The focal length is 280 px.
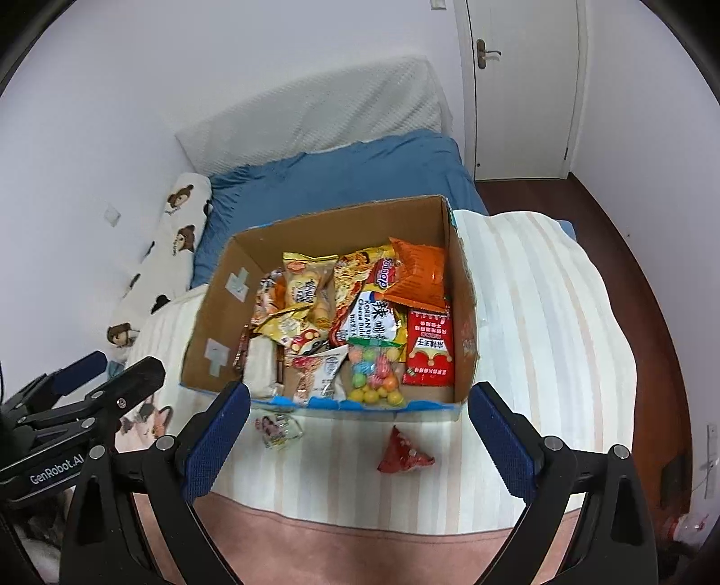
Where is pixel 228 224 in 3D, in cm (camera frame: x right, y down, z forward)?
(-62.7, -38.7, 119.4)

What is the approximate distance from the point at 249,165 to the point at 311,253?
4.464 ft

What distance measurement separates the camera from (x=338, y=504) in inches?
10.57

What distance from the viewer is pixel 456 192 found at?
94.0 centimetres

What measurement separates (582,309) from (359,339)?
296mm

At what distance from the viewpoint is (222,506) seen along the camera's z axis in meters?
0.289

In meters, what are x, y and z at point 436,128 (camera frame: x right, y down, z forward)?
(0.430, -0.980, 1.276)

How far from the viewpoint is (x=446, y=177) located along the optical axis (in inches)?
39.07

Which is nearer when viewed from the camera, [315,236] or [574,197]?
[315,236]

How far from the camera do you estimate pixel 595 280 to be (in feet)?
0.945

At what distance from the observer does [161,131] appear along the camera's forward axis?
1057mm

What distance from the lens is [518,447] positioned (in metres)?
0.066

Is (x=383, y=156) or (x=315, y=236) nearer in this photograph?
(x=315, y=236)

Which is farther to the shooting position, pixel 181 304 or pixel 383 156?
pixel 383 156

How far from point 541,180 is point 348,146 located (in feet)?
4.708

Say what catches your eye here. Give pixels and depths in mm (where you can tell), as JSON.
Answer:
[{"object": "cardboard box", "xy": [464, 287], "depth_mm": 266}, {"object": "small clear packet", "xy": [277, 430]}, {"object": "red triangular packet", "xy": [404, 454], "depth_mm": 268}]

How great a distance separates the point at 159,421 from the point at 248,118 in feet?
4.943

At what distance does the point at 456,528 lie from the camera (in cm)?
21.4
